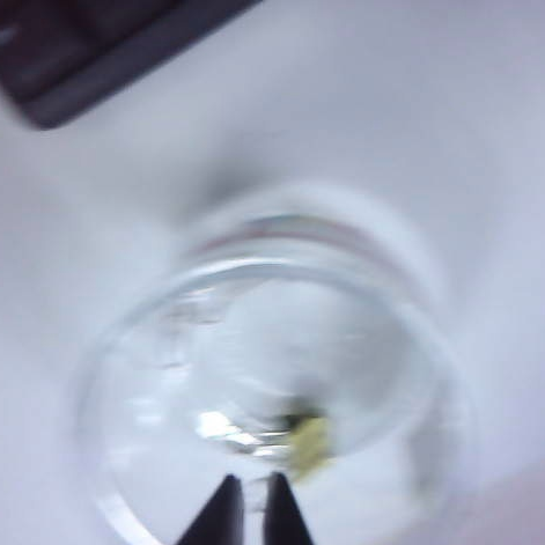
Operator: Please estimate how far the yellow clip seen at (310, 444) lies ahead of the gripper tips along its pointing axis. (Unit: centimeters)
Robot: Still 7.9 centimeters.
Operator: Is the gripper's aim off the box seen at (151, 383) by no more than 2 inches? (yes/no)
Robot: No
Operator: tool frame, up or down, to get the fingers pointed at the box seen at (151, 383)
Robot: You'd move down.
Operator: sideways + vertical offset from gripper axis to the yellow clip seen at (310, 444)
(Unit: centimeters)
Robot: You'd move 0.9 centimeters right and 7.2 centimeters down.
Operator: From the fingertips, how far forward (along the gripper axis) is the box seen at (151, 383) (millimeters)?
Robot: About 87 millimeters.
